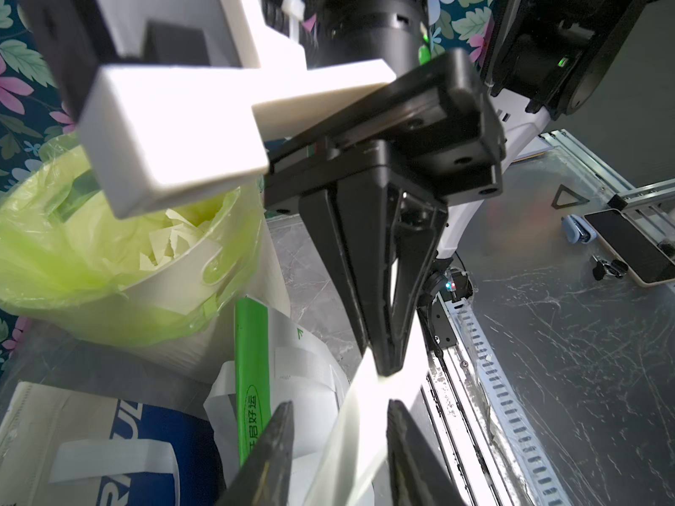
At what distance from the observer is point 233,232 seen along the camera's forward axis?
274 mm

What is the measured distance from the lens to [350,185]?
0.107 metres

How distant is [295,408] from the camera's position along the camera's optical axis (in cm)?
26.6

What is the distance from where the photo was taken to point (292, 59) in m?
0.099

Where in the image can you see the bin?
(84,289)

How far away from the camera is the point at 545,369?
433mm

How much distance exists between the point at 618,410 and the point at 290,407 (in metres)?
0.540

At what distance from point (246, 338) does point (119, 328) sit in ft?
0.359

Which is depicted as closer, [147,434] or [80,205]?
[147,434]

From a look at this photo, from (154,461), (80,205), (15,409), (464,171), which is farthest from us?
(80,205)

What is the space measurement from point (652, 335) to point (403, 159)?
0.610 meters

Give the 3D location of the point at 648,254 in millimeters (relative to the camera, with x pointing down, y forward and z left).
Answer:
(3, 516, -585)

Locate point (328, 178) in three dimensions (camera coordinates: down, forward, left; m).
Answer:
(-0.027, 0.112, 0.003)

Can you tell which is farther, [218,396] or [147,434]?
[147,434]

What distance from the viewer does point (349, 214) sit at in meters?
0.111

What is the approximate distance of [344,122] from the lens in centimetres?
10.7

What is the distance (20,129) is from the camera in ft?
1.621

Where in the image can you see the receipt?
(360, 421)

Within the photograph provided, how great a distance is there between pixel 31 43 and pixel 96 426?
1.695ft
